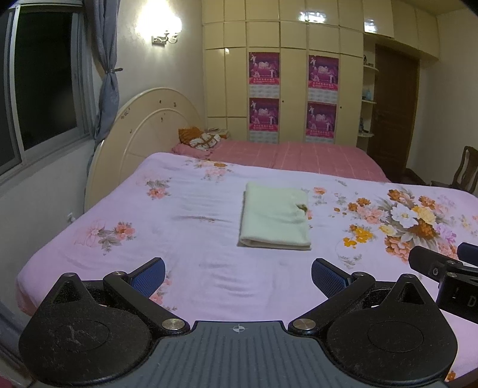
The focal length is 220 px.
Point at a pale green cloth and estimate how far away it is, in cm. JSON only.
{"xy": [275, 220], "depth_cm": 60.5}
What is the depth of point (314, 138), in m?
2.773
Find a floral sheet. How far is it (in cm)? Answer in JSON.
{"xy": [191, 215], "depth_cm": 66.6}
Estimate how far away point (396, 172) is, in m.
3.001
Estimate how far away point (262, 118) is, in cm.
276.9
